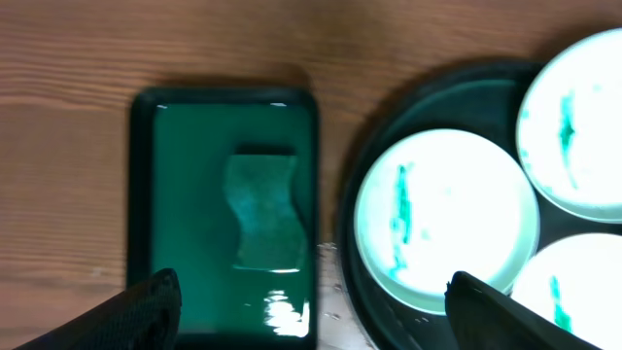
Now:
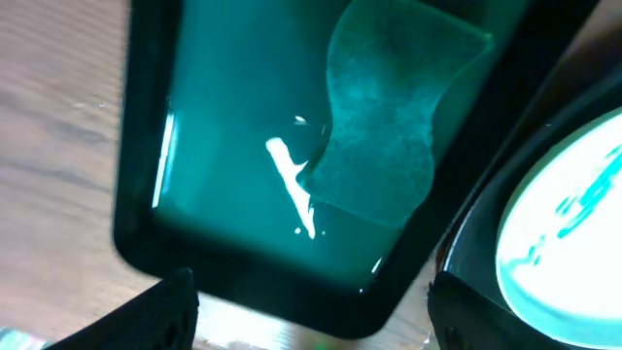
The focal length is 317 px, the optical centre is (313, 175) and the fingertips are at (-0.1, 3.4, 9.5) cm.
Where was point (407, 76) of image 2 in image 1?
[261, 185]
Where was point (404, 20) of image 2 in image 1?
[250, 164]
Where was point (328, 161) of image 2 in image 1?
[244, 245]
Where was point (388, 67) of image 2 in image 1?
[253, 185]
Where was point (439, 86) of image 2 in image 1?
[281, 184]
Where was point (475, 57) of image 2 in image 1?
[289, 167]
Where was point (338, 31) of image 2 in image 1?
[225, 178]
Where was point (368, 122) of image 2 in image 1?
[255, 216]
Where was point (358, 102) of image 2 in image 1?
[247, 207]
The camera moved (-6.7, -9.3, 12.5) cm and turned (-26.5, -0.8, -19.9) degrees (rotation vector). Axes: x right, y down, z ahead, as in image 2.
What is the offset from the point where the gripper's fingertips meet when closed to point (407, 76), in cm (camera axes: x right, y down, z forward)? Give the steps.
Match in image 1: (261, 185)
Lens distortion: small
Corrected for the turn = (261, 185) rotated by (26.5, 0.8, 19.9) degrees = (287, 12)
Shift in x = 287 - 407 = -120 px
Pixels from centre = 287 - 313 = -26 px
Depth = (focal length × move right - pixels from centre × move ahead) / shift = (317 × (-6.7) - (-26) × 12.5) / (-120) = (-2123.9 - (-325)) / (-120) = -1798.9 / (-120) = 15.0 cm
Right of the camera = (x - centre x) × depth / focal length = (407 - 313) × 15.0 / 317 = 4.4 cm
Down from the camera = (y - centre y) × depth / focal length = (76 - 175) × 15.0 / 317 = -4.7 cm
Offset = (right, down, depth) - fingertips = (4.4, -4.7, 15.0) - (-0.1, 3.4, 9.5) = (4.5, -8.1, 5.5) cm
Would closing now pinch that exact spot? no
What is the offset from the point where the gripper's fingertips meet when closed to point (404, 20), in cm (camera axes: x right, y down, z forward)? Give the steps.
Match in image 1: (250, 164)
Lens distortion: small
Corrected for the turn = (250, 164) rotated by (26.5, 0.8, 19.9) degrees = (282, -19)
Shift in x = 282 - 404 = -122 px
Pixels from centre = 282 - 313 = -31 px
Depth = (focal length × move right - pixels from centre × move ahead) / shift = (317 × (-6.7) - (-31) × 12.5) / (-122) = (-2123.9 - (-387.5)) / (-122) = -1736.4 / (-122) = 14.2 cm
Right of the camera = (x - centre x) × depth / focal length = (404 - 313) × 14.2 / 317 = 4.1 cm
Down from the camera = (y - centre y) × depth / focal length = (20 - 175) × 14.2 / 317 = -6.9 cm
Offset = (right, down, depth) - fingertips = (4.1, -6.9, 14.2) - (-0.1, 3.4, 9.5) = (4.2, -10.3, 4.7) cm
Would closing now pinch that exact spot? no
